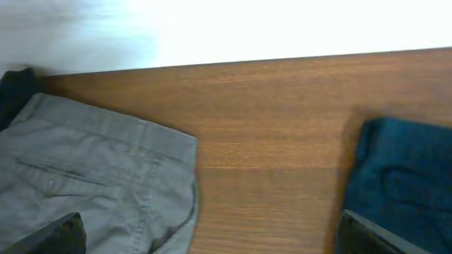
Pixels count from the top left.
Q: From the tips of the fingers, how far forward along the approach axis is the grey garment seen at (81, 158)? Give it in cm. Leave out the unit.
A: 22.1
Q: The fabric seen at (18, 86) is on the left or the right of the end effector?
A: left
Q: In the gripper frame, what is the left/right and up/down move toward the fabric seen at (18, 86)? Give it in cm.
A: 27.2 to the left; 2.7 down
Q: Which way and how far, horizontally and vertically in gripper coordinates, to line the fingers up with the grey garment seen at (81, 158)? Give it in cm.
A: 17.4 to the left; 10.7 down
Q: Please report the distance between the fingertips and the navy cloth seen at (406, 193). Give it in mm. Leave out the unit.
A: 295
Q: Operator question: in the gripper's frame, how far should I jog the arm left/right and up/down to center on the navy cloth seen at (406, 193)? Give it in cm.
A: 21.9 to the right; 11.6 down
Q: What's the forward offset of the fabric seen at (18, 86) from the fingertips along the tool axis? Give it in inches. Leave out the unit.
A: 11.1
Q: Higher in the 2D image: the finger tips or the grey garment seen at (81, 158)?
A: the grey garment seen at (81, 158)
